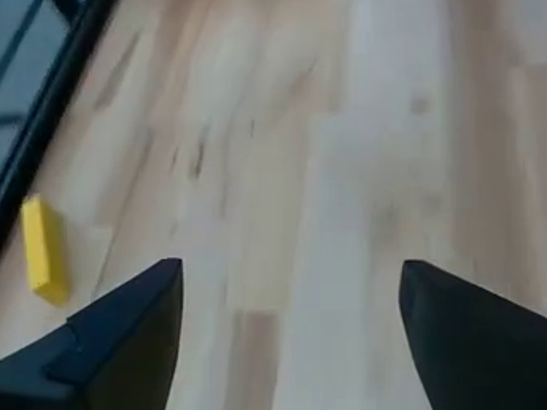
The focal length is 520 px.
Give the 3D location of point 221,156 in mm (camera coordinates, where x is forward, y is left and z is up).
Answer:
(374, 38, 35)

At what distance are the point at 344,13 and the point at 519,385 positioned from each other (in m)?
0.394

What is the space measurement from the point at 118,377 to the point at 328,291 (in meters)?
0.238

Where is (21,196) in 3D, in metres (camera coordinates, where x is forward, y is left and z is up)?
(0.412, 0.207, 0.007)

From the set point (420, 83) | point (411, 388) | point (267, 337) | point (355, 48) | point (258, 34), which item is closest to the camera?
point (411, 388)

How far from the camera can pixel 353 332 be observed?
0.920 feet

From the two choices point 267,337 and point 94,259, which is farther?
point 94,259

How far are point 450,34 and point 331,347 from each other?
241 millimetres

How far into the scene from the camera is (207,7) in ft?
1.575

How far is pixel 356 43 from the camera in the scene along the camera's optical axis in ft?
1.299

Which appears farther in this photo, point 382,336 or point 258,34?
point 258,34

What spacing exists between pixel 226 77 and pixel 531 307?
277 millimetres

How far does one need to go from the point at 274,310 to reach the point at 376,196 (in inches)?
3.69

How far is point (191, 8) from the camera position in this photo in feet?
1.597

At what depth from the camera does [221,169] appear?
1.206ft

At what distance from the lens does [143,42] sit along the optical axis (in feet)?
1.578

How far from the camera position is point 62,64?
475 millimetres

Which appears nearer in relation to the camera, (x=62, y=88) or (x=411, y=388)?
(x=411, y=388)

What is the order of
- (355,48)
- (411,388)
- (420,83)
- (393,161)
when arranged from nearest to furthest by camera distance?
(411,388), (393,161), (420,83), (355,48)

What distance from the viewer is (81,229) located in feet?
1.233

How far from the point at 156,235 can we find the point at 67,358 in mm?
295

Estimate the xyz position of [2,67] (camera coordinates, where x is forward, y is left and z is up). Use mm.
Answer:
(2214, 1210, 614)

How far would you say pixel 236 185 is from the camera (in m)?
0.357
